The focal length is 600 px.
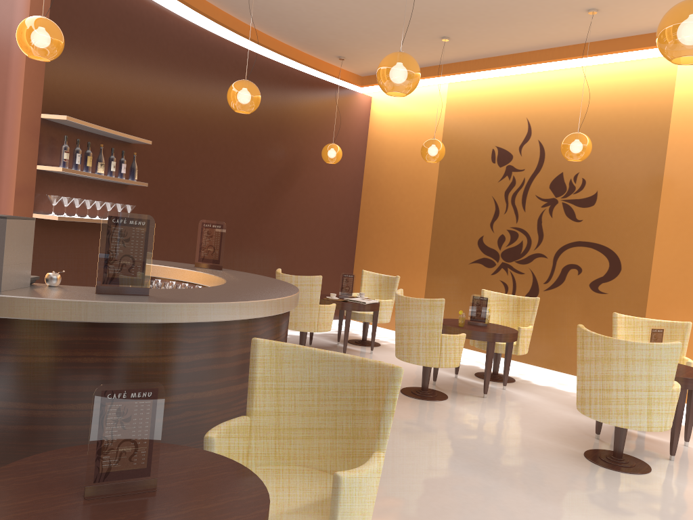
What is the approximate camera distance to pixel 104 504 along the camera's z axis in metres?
1.73

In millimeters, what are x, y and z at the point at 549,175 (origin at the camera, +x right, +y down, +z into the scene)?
(2580, -1072, 7638)

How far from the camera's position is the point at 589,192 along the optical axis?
7.27 meters

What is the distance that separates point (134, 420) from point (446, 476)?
8.84ft

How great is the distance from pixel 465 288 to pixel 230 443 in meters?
6.31

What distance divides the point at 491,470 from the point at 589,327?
3.65 m

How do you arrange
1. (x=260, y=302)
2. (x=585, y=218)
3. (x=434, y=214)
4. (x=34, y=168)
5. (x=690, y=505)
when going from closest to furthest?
(x=260, y=302)
(x=690, y=505)
(x=34, y=168)
(x=585, y=218)
(x=434, y=214)

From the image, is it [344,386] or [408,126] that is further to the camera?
[408,126]

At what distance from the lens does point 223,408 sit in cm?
330

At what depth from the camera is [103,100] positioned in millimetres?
5971

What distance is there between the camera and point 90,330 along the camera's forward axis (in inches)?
110

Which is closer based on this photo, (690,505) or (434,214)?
(690,505)

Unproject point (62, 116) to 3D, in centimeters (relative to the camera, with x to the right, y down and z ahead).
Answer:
(-244, -124, 516)

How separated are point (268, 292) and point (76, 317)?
1340 millimetres

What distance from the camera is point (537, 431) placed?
5.18 m

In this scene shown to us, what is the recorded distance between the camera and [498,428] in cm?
516

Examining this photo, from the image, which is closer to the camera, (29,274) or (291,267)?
(29,274)

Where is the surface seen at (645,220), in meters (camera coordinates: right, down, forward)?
(3.39, -0.45, 6.80)

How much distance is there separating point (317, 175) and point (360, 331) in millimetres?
2550

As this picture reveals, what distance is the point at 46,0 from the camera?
5.16 meters

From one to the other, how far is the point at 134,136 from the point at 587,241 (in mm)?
5301

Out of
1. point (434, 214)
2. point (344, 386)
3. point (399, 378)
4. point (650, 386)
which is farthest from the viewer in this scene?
point (434, 214)

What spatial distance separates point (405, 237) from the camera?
364 inches
